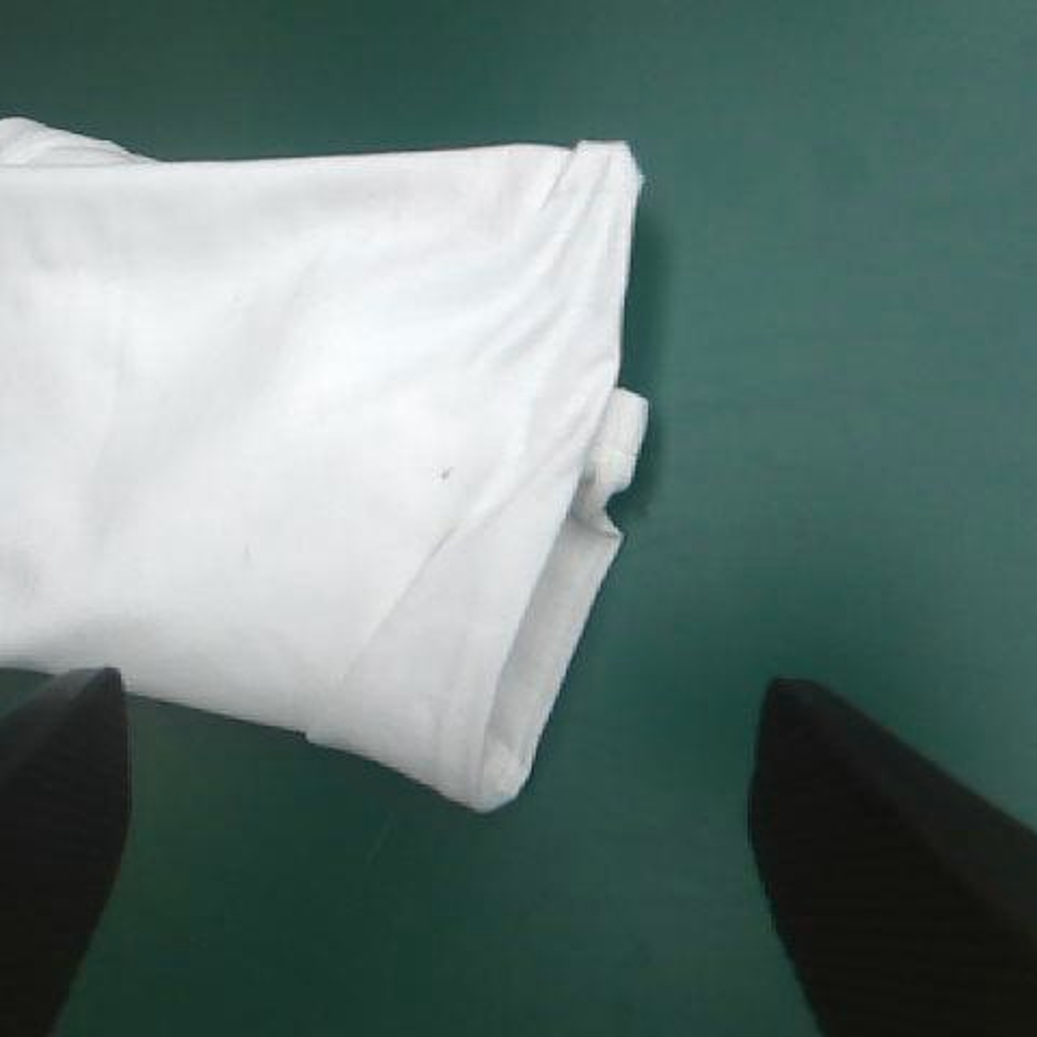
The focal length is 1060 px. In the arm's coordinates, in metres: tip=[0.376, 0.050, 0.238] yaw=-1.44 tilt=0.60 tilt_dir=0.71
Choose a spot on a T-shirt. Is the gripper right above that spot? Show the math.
T-shirt: pixel (266, 437)
Where the gripper would land: (649, 679)
Error right in the picture ≈ -0.098 m
Error up in the picture ≈ 0.061 m
Picture right, in the arm's axes = (cos(yaw), sin(yaw)) = (cos(-1.44), sin(-1.44)) = (0.130, -0.991)
Picture up, in the arm's axes = (-sin(yaw), cos(yaw)) = (0.991, 0.130)
Move = error right × picture right + error up × picture up = -0.098 × (0.130, -0.991) + 0.061 × (0.991, 0.130) = (0.048, 0.105) m
Target = tip + move = (0.376, 0.050) + (0.048, 0.105) = (0.424, 0.155) m
Distance to move = √(0.048² + 0.105²) = 0.115 m
Lined up (within 0.02 m)? 0.115 ≥ 0.02, so no
